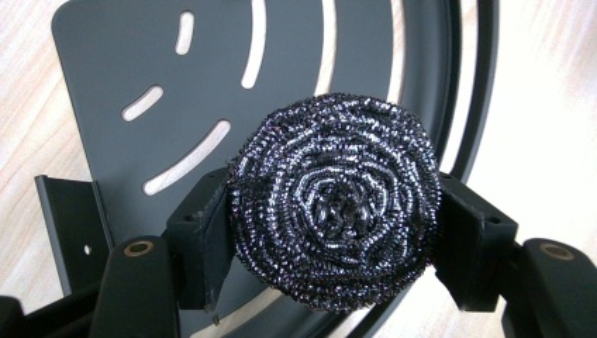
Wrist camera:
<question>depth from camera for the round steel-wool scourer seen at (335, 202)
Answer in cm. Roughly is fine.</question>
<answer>about 6 cm</answer>
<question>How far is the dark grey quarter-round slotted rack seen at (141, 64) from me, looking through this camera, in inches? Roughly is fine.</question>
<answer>about 7 in</answer>
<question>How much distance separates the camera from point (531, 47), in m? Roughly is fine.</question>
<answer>about 0.18 m</answer>
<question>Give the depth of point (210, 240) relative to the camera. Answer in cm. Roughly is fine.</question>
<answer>about 7 cm</answer>
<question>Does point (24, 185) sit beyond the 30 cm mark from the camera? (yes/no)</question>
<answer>no</answer>
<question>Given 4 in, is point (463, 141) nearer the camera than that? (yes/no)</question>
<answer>no</answer>
